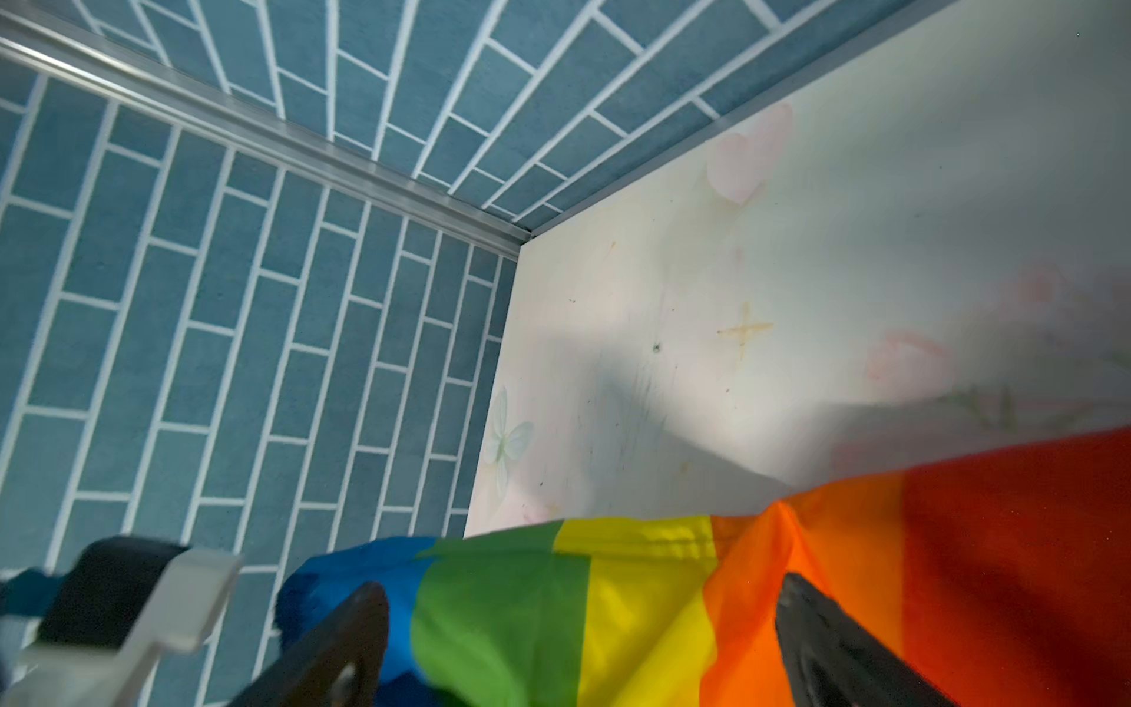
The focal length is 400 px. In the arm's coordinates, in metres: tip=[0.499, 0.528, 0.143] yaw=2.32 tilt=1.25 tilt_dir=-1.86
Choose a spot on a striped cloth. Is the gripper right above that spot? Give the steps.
Striped cloth: at (673, 600)
Where the gripper would land: (822, 591)
Gap right in the picture ≈ -0.029 m
Gap up in the picture ≈ -0.002 m
Picture right, in the arm's axes = (cos(yaw), sin(yaw)) = (cos(2.32), sin(2.32)) = (-0.681, 0.732)
Picture up, in the arm's axes = (-sin(yaw), cos(yaw)) = (-0.732, -0.681)
Move = gap right · picture right + gap up · picture up = -0.029 · (-0.681, 0.732) + (-0.002) · (-0.732, -0.681) = (0.021, -0.020) m
New position = tip + move = (0.499, 0.528) + (0.021, -0.020) = (0.520, 0.508) m
Length of the move = √(0.021² + (-0.020)²) = 0.029 m
Lined up (within 0.02 m)? 0.029 ≥ 0.02, so no
